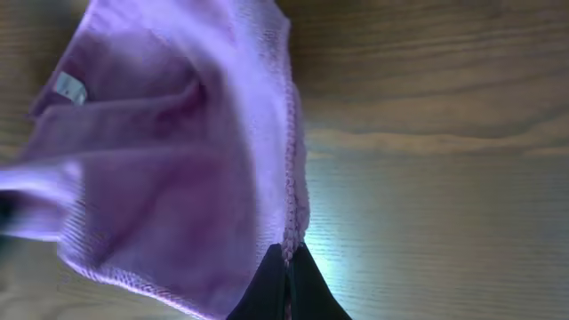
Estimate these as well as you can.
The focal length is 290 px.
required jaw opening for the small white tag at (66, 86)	21 mm
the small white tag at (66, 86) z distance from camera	272 mm
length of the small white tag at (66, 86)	29 mm
